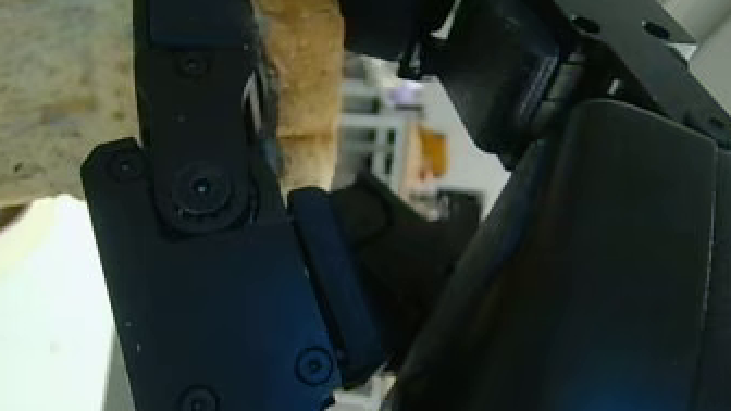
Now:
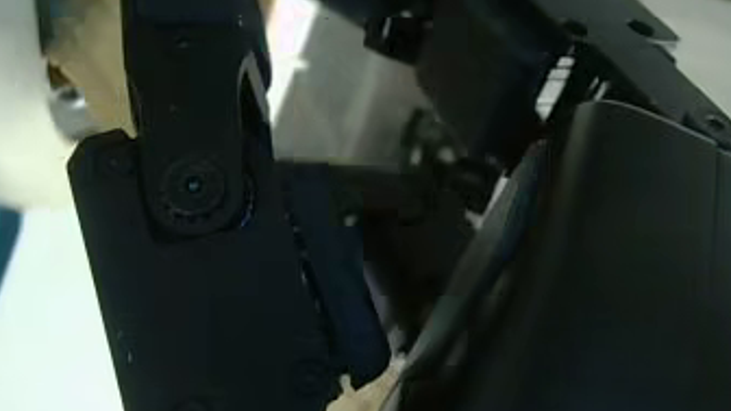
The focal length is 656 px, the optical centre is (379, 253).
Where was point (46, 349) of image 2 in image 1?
out of view
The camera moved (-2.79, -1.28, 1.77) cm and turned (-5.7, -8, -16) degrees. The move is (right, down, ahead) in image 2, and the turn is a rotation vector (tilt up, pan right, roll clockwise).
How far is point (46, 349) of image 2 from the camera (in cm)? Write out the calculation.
Same point in image 1: out of view, so can't triangulate
Depth: about 44.4 cm
